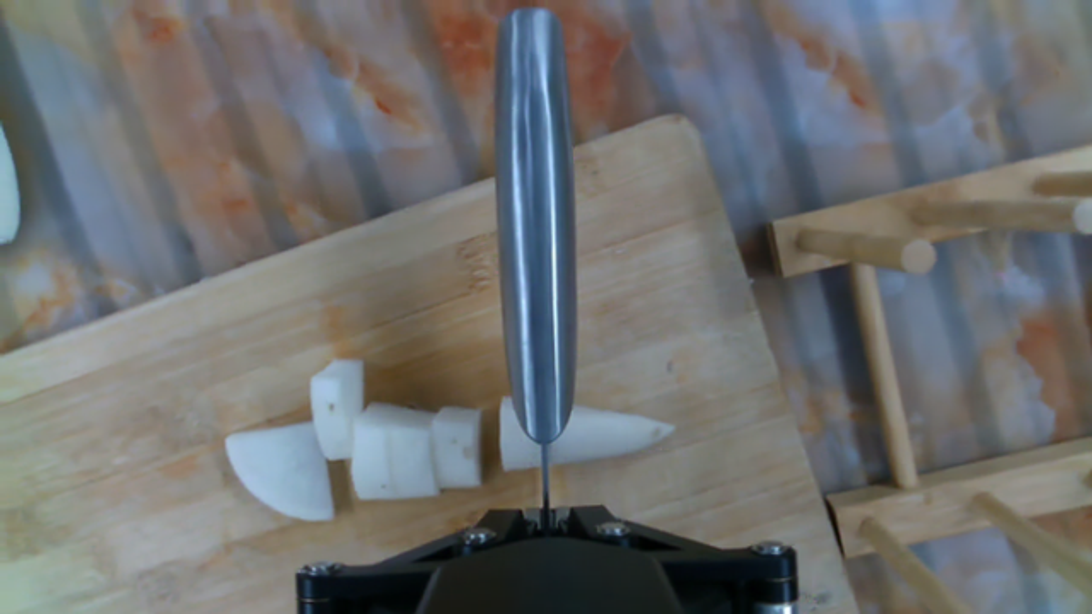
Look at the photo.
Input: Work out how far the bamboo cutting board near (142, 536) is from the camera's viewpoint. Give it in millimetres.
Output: 311 millimetres
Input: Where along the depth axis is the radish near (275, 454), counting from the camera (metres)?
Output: 0.294 metres
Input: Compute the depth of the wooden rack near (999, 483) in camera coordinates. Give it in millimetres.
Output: 301 millimetres
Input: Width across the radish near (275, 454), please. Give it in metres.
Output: 0.032 metres
